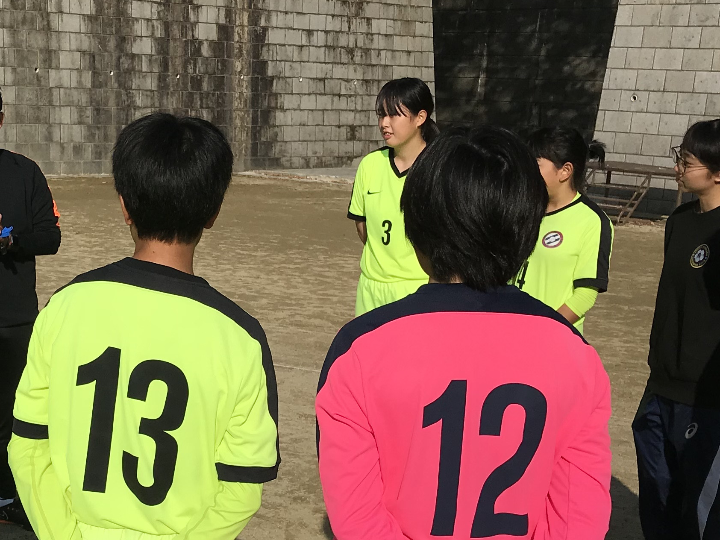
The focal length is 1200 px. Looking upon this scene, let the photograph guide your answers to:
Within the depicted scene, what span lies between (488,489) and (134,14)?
57.8 ft

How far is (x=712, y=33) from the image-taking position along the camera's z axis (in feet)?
54.2

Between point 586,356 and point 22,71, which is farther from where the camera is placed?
point 22,71

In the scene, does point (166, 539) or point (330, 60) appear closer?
point (166, 539)

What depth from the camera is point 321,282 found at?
10.8 meters

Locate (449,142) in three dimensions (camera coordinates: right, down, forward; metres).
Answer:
(0.15, -0.21, 2.14)

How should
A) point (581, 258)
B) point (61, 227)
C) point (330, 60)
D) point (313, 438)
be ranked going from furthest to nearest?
point (330, 60) → point (61, 227) → point (313, 438) → point (581, 258)

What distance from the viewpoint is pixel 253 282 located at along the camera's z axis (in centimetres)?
1052

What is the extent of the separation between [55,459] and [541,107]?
69.9 feet

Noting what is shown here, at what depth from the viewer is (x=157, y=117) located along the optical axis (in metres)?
2.29

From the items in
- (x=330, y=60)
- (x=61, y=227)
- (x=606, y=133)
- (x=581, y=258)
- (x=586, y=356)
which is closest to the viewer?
(x=586, y=356)

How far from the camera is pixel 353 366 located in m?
2.05

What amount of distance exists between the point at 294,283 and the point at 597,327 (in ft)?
8.55

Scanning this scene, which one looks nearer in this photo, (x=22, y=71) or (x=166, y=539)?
(x=166, y=539)

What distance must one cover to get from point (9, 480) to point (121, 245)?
7011mm

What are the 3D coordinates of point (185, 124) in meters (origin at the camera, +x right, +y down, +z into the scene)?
(-0.32, -0.27, 2.21)

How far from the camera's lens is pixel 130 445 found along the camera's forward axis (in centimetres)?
218

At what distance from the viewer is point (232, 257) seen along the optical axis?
11.7m

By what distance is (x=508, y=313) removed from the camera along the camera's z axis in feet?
6.81

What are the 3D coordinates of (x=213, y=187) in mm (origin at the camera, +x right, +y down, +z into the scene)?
(-269, -151, 2202)

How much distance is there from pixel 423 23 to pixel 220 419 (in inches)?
845

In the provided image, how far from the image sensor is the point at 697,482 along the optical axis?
4246 mm

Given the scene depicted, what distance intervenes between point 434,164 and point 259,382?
1.63 ft
